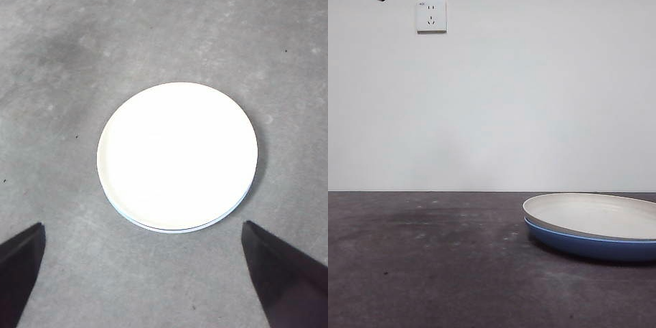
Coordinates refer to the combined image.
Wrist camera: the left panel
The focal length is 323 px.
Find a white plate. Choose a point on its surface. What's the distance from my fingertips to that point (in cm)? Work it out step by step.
Where the fingertips would meet: pixel (145, 232), depth ≈ 12.3 cm
White plate: pixel (177, 157), depth ≈ 43.5 cm
Ahead = object depth − fingertip depth = 43.5 − 12.3 = 31.2 cm
Right of the fingertips ≈ 4.5 cm
Down from the fingertips ≈ -2.7 cm
Distance = √(ahead² + right² + down²) = √(31.2² + 4.5² + (-2.7)²) = 31.6 cm
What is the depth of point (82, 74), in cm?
53.9
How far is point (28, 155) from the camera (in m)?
0.48
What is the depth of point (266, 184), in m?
0.40
